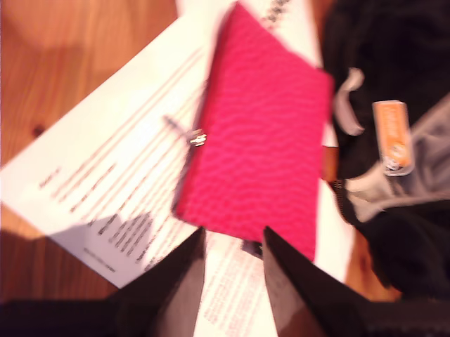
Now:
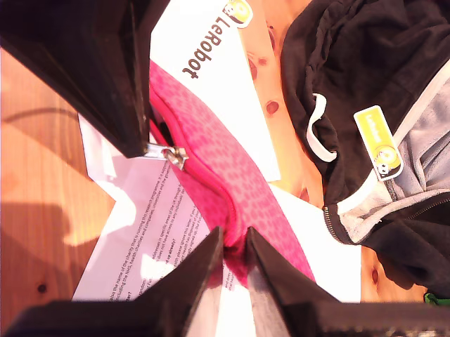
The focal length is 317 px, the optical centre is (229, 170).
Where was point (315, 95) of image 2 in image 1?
[351, 68]
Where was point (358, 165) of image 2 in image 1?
[370, 153]
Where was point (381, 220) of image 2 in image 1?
[384, 210]
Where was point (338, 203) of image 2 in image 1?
[349, 181]
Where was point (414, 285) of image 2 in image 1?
[391, 285]
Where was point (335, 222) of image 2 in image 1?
[345, 197]
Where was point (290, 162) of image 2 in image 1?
hidden
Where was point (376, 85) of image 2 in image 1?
[402, 83]
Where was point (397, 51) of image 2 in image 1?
[432, 55]
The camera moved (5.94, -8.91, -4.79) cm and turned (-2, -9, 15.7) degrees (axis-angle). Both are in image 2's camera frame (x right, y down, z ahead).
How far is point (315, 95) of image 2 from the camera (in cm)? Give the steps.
In image 1: (351, 68)
Lens distortion: small
Without the rotation = (351, 68) rotated by (2, 9, -15.7) degrees = (376, 9)
Parallax in y = 9 - 95 = -86 px
Pixels from centre = 9 - 170 = -161 px
Depth = (focal length × move down - pixels from centre × move ahead) / parallax = (317 × (-8.91) - (-161) × (-4.79)) / (-86) = (-2824.47 - 771.19) / (-86) = -3595.66 / (-86) = 41.8 cm
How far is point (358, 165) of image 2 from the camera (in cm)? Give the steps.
In image 1: (370, 153)
Lens distortion: small
Without the rotation = (370, 153) rotated by (2, 9, -15.7) degrees = (422, 92)
Parallax in y = 92 - 165 = -73 px
Pixels from centre = 92 - 170 = -78 px
Depth = (focal length × move down - pixels from centre × move ahead) / parallax = (317 × (-8.91) - (-78) × (-4.79)) / (-73) = (-2824.47 - 373.62) / (-73) = -3198.09 / (-73) = 43.8 cm
